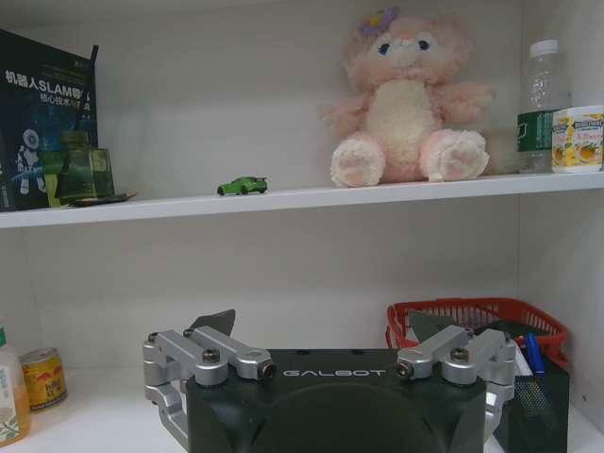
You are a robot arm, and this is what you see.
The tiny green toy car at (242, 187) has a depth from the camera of 0.516 m.
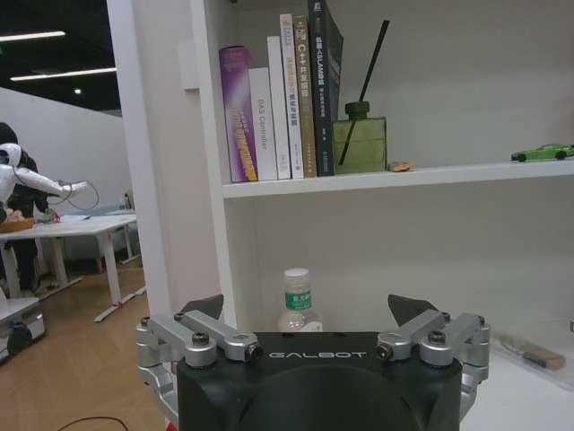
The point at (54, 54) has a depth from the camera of 5.252 m.
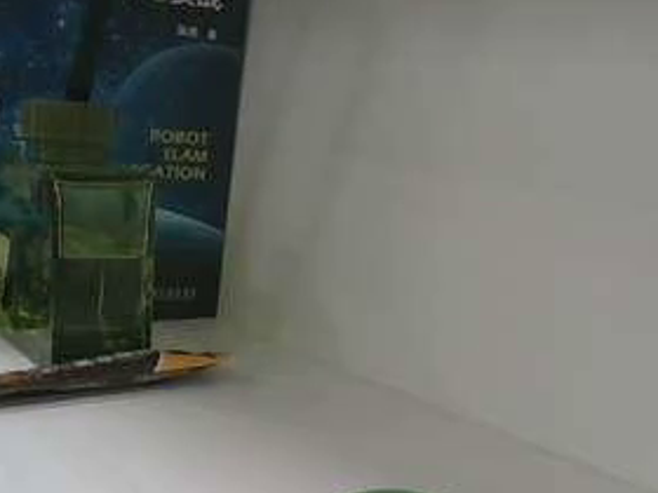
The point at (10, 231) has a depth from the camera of 0.433 m.
